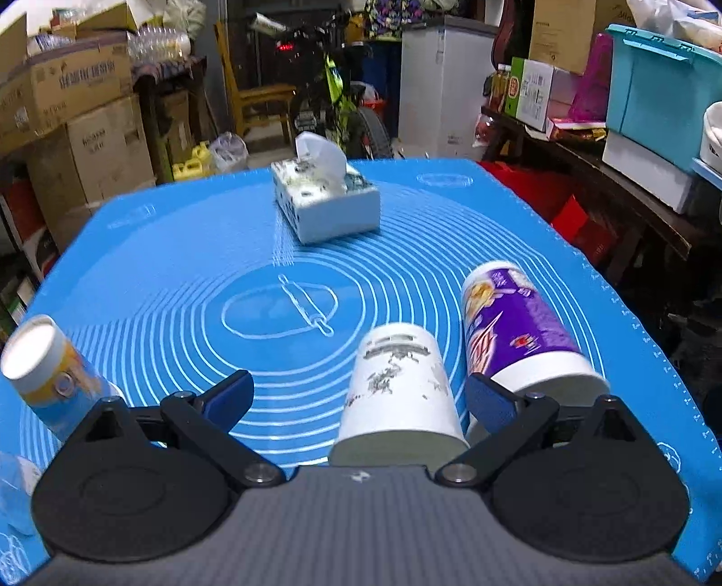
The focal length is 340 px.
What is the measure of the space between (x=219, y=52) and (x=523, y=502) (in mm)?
2169

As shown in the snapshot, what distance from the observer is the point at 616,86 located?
0.490 metres

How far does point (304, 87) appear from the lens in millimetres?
1466

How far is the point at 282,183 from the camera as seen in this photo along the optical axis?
35.8 cm

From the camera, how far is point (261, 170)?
523 millimetres

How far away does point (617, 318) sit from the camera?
0.265 m

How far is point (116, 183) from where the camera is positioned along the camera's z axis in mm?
810

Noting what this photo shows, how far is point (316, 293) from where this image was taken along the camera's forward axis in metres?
0.292

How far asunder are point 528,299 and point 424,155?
1536mm

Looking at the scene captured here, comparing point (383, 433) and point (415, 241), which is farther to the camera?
point (415, 241)

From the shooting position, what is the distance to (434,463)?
12.5cm

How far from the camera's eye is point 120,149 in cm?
79.9

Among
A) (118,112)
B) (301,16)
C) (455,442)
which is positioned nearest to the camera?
(455,442)

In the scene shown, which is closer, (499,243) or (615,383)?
(615,383)

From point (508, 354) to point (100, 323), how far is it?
34.3 cm

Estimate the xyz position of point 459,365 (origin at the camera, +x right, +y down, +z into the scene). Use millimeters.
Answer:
(70, 52, 233)

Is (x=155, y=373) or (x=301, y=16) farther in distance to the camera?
(x=301, y=16)

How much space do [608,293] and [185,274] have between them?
446 millimetres

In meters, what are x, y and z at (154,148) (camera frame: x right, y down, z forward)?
(-0.794, -0.557, 1.026)

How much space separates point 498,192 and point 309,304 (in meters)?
0.351

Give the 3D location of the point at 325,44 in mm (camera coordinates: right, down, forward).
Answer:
(-155, -1069, 1151)

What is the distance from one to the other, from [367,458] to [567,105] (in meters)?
1.049

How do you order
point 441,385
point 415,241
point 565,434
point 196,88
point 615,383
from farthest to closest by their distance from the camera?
point 196,88
point 415,241
point 615,383
point 441,385
point 565,434
